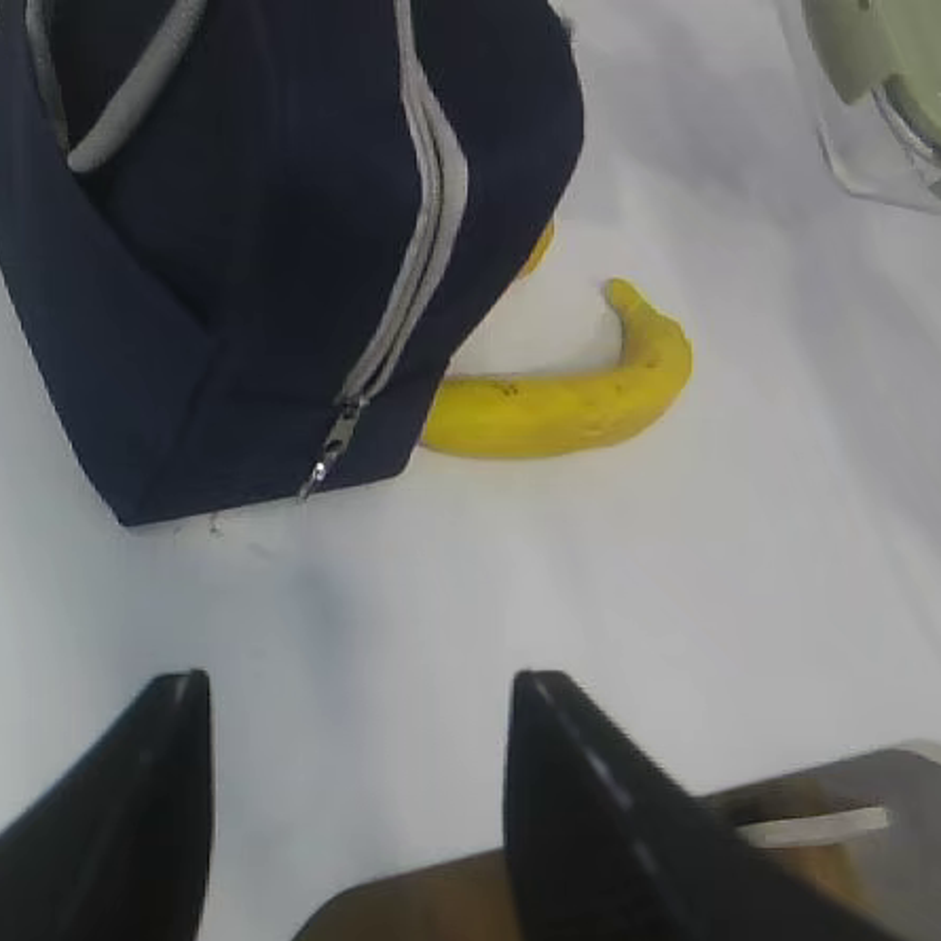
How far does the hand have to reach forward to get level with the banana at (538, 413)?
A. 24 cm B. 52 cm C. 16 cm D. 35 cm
D.
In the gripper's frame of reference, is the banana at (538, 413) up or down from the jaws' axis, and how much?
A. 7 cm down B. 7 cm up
A.
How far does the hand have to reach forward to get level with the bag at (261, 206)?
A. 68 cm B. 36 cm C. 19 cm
C.
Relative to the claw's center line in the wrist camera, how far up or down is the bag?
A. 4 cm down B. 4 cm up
B.
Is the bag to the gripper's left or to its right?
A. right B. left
B.
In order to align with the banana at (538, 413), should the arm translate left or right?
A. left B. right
B.
